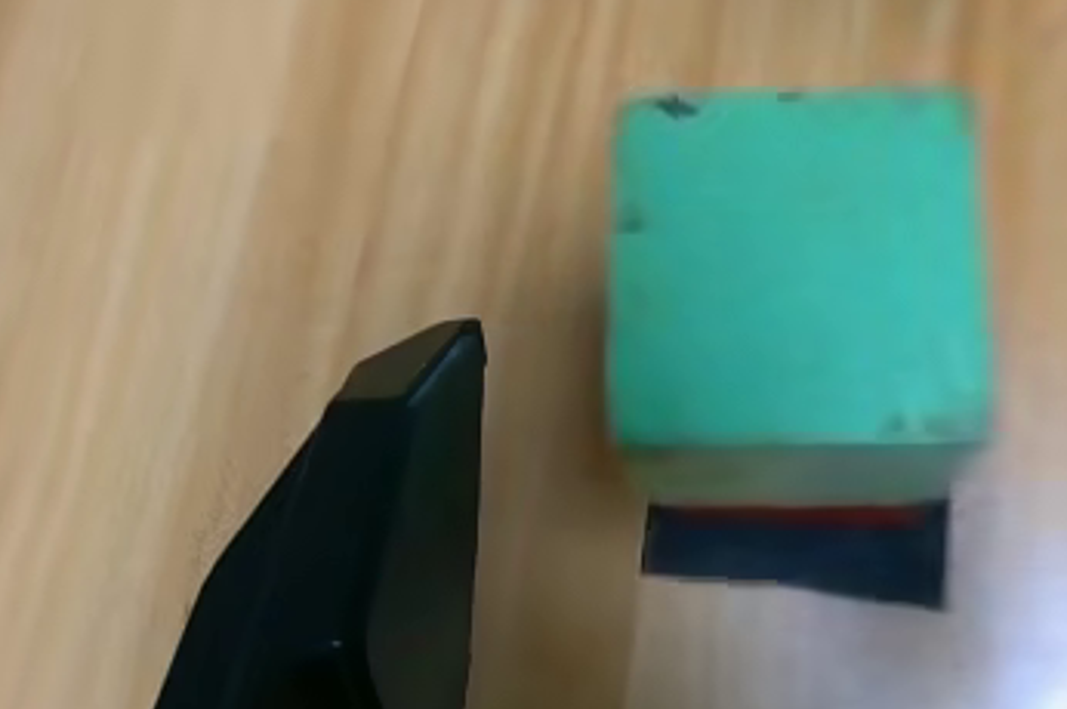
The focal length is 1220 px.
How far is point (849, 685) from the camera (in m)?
0.192
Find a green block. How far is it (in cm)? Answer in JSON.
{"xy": [797, 359], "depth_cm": 13.3}
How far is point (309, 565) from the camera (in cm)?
8.3
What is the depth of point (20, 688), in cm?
19.5
